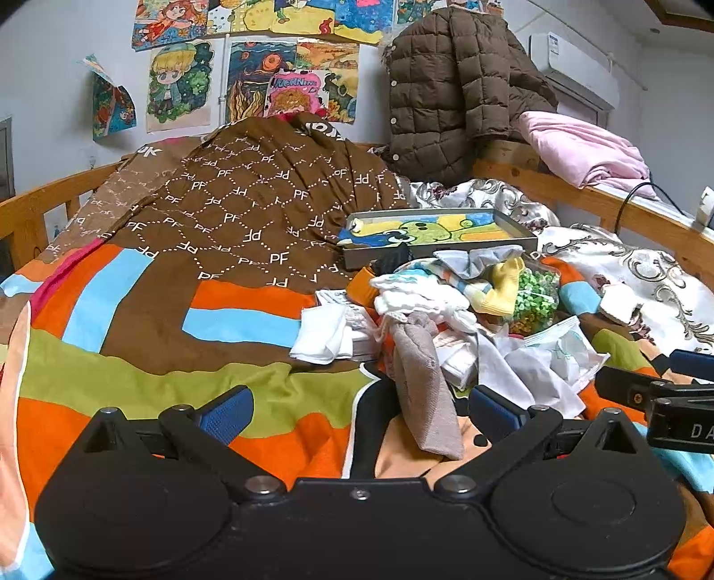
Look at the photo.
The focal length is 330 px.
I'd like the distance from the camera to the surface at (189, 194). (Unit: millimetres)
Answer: 623 millimetres
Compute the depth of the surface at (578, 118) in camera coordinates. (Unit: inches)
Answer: 61 inches
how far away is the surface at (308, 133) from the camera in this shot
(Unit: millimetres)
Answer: 884 millimetres
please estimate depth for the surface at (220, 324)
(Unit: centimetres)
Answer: 35 centimetres
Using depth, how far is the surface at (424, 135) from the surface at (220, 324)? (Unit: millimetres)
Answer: 915 millimetres
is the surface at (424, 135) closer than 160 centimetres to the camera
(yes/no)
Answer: yes
